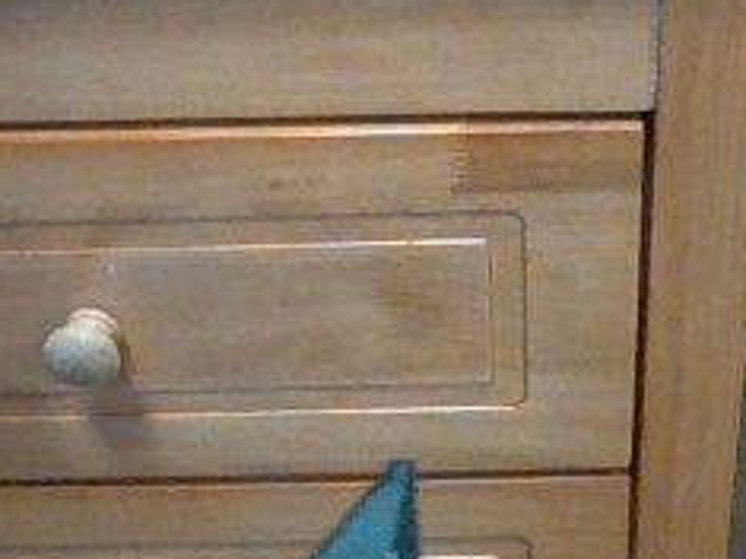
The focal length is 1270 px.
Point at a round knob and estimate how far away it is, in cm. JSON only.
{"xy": [84, 354], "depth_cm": 41.5}
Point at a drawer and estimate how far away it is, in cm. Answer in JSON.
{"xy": [328, 303], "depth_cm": 43.0}
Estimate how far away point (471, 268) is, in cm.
42.4
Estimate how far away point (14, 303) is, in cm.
42.7
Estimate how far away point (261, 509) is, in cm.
48.1
